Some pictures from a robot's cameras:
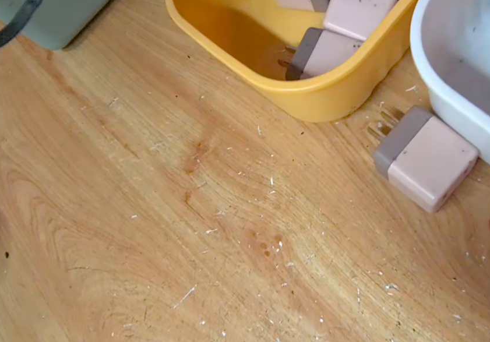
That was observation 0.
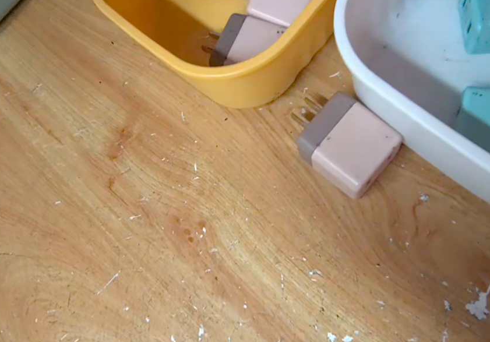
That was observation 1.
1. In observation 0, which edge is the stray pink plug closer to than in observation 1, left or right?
right
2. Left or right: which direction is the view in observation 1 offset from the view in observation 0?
right
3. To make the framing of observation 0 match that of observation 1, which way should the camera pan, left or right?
right
